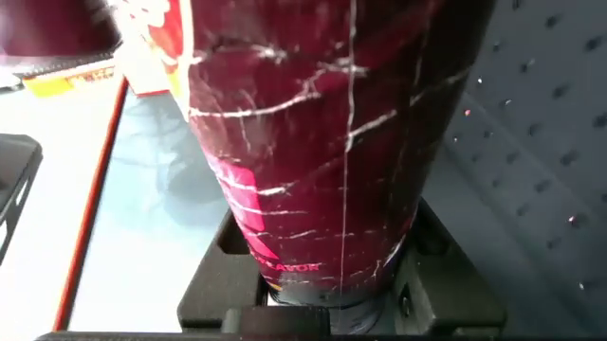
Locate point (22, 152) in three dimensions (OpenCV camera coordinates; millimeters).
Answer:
(-405, -24, 447)

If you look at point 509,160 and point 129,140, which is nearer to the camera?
point 509,160

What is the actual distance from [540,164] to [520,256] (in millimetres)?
60

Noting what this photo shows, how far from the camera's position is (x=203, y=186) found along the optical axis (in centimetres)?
24.9

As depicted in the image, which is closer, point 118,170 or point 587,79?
point 587,79

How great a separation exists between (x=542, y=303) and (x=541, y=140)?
3.79 inches

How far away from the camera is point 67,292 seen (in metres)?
0.206

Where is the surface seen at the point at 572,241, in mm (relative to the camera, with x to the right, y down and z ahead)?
(152, 41, 174)

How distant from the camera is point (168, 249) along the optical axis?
0.697 ft

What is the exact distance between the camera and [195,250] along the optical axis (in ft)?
0.693

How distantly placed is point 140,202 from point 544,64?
289mm

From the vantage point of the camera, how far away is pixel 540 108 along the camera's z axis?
18.7 cm

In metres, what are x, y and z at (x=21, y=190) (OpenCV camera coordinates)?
(-0.382, 0.031, 0.421)

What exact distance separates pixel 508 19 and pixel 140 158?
30.1 cm

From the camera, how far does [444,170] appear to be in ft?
0.822

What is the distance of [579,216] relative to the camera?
16.9 centimetres

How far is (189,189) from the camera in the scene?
247mm

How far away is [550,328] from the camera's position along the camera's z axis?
0.172 meters

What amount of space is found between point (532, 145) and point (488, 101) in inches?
1.84

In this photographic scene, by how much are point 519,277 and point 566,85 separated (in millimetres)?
115
